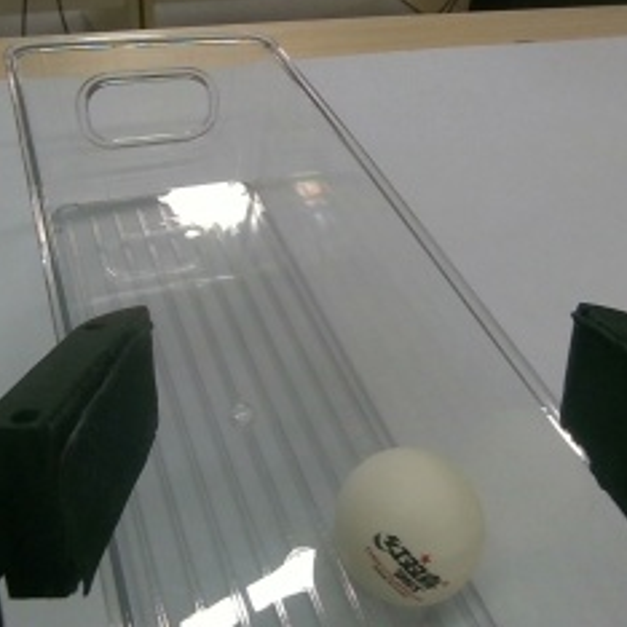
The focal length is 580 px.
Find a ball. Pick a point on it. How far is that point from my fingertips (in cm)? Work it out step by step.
Where the fingertips would meet: pixel (352, 344), depth ≈ 11.4 cm
Ball: pixel (411, 523), depth ≈ 14.3 cm
Forward = object depth − fingertip depth = 14.3 − 11.4 = 2.9 cm
Right of the fingertips ≈ 1.7 cm
Down from the fingertips ≈ 4.6 cm
Straight-line distance = √(forward² + right² + down²) = √(2.9² + 1.7² + 4.6²) = 5.7 cm
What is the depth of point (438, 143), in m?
0.336
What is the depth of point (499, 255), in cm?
27.9
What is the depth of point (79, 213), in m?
0.257
